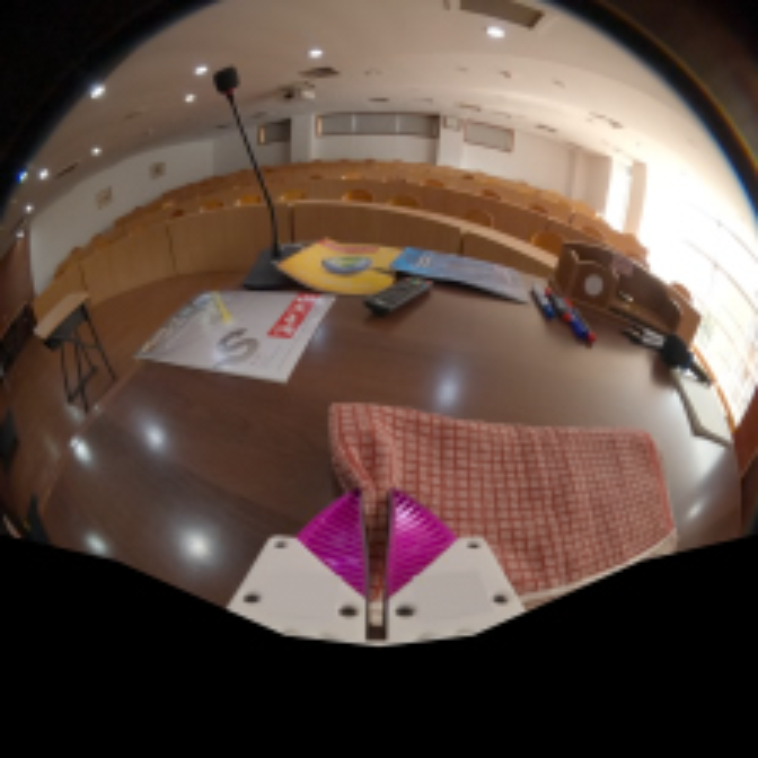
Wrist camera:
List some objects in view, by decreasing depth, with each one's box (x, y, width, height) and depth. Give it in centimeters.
- blue brochure: [393, 247, 135, 54], 58.5 cm
- black gooseneck microphone: [213, 68, 92, 223], 49.7 cm
- marker pen: [531, 284, 24, 34], 49.4 cm
- marker pen: [545, 288, 27, 37], 48.6 cm
- black remote control: [365, 277, 68, 38], 45.4 cm
- white paper poster: [135, 291, 200, 91], 38.2 cm

